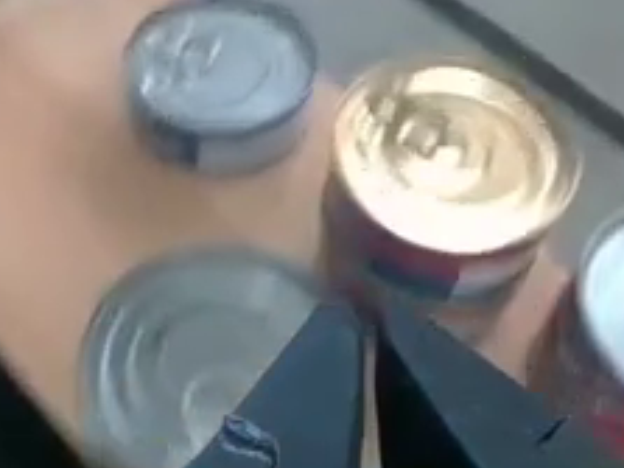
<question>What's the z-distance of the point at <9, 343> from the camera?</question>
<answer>approximately 35 cm</answer>
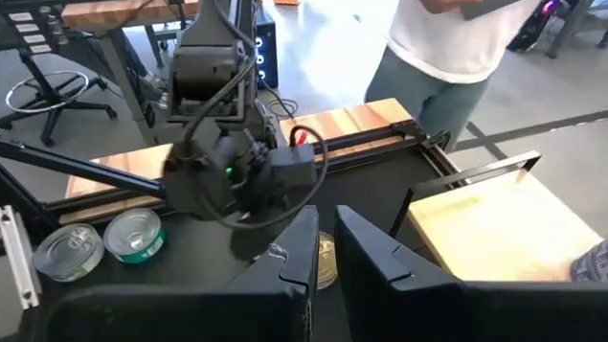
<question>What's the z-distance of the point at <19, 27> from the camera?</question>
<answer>approximately 120 cm</answer>
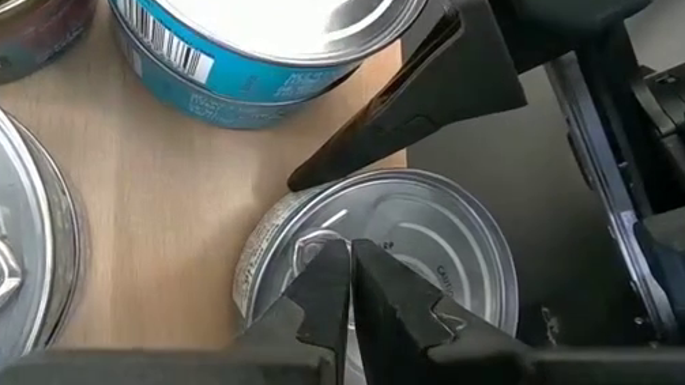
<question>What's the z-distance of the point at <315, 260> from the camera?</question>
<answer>approximately 9 cm</answer>
